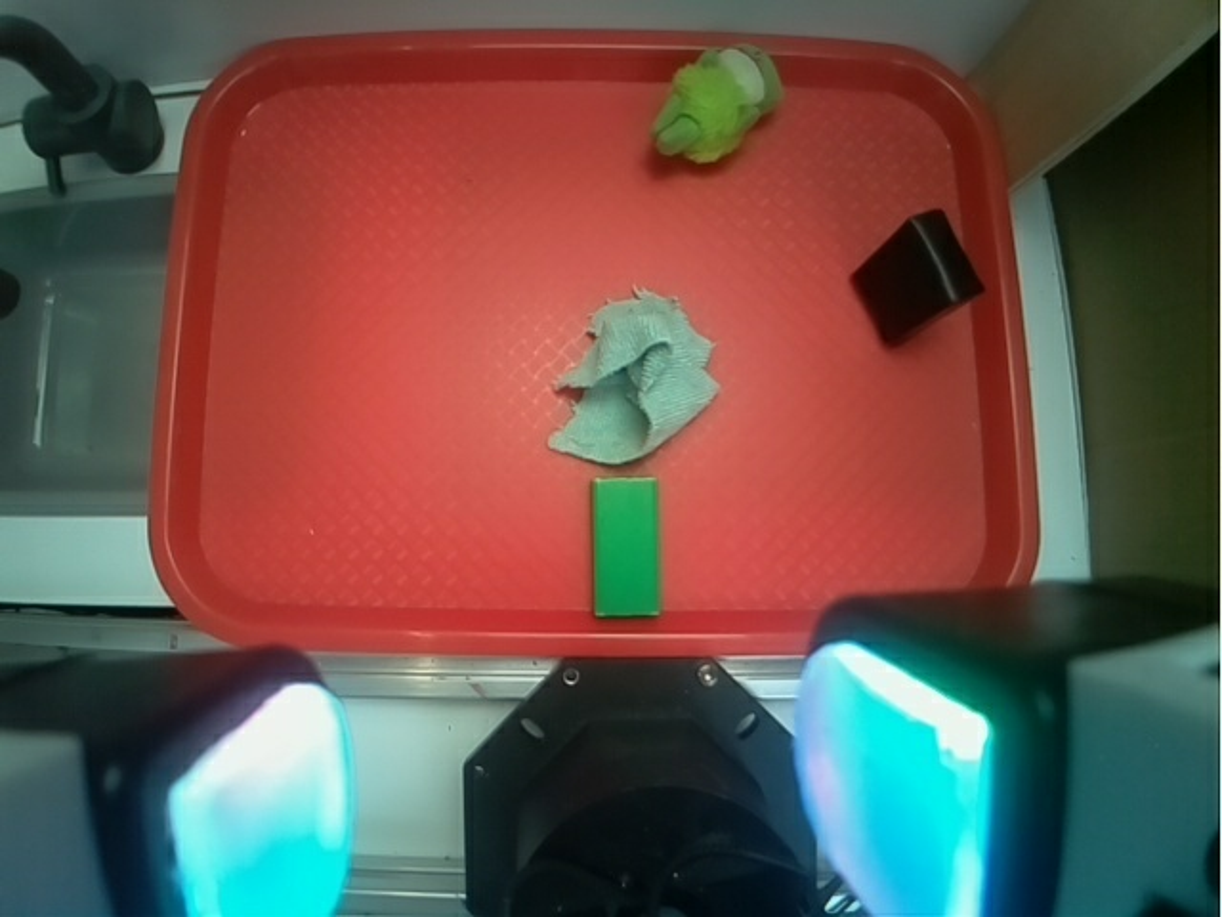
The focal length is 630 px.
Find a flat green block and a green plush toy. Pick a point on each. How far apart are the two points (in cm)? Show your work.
Flat green block: pixel (627, 547), depth ≈ 27.9 cm
Green plush toy: pixel (718, 102), depth ≈ 28.0 cm
Gap across the image ≈ 20.6 cm
Depth gap = 28.0 - 27.9 = 0.1 cm
Distance = √(gap across the image² + depth gap²) = √(20.6² + 0.1²) = 20.6 cm
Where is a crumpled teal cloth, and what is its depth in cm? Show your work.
Pixel: (638, 379)
Edge pixels: (598, 464), (680, 306)
Span in the image = √((680 - 598)² + (464 - 306)²) = 178 px
Actual span ≈ 8.2 cm
Distance = focal length × actual span / span in the image = 630 × 8.2 / 178 = 29.0 cm
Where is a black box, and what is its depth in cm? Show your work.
Pixel: (917, 277)
Edge pixels: (864, 306), (962, 246)
Span in the image = √((962 - 864)² + (306 - 246)²) = 115 px
Actual span ≈ 5.1 cm
Distance = focal length × actual span / span in the image = 630 × 5.1 / 115 = 27.9 cm
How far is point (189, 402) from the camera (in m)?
0.29
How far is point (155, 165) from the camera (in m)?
0.31
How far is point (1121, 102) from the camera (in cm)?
22.4
